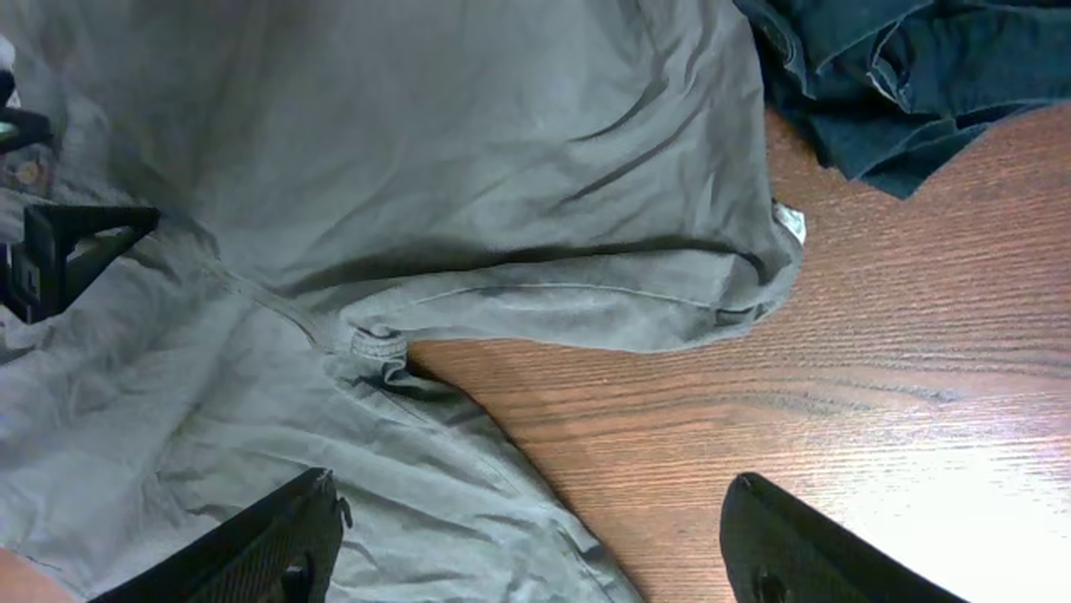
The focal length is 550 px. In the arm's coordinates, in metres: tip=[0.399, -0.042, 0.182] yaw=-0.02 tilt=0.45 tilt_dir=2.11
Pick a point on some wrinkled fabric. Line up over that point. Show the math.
Wrinkled fabric: at (429, 168)
Going straight down, the gripper lands at: (623, 350)
Error right in the picture ≈ -0.106 m
Error up in the picture ≈ 0.096 m
Picture right, in the arm's axes = (cos(yaw), sin(yaw)) = (cos(-0.02), sin(-0.02)) = (1.000, -0.020)
Picture up, in the arm's axes = (-sin(yaw), cos(yaw)) = (0.020, 1.000)
Move = error right × picture right + error up × picture up = -0.106 × (1.000, -0.020) + 0.096 × (0.020, 1.000) = (-0.104, 0.098) m
Goal = tip + move = (0.399, -0.042) + (-0.104, 0.098) = (0.295, 0.056) m
Length of the move = √((-0.104)² + 0.098²) = 0.143 m
Lined up to begin with (within 0.02 m)? 0.143 ≥ 0.02, so no
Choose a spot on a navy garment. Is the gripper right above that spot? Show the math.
Navy garment: at (894, 74)
Going straight down, the gripper lands at: (623, 350)
Error right in the picture ≈ 0.105 m
Error up in the picture ≈ 0.116 m
Picture right, in the arm's axes = (cos(yaw), sin(yaw)) = (cos(-0.02), sin(-0.02)) = (1.000, -0.020)
Picture up, in the arm's axes = (-sin(yaw), cos(yaw)) = (0.020, 1.000)
Move = error right × picture right + error up × picture up = 0.105 × (1.000, -0.020) + 0.116 × (0.020, 1.000) = (0.107, 0.114) m
Goal = tip + move = (0.399, -0.042) + (0.107, 0.114) = (0.506, 0.072) m
Length of the move = √(0.107² + 0.114²) = 0.156 m
Lined up (within 0.02 m)? 0.156 ≥ 0.02, so no
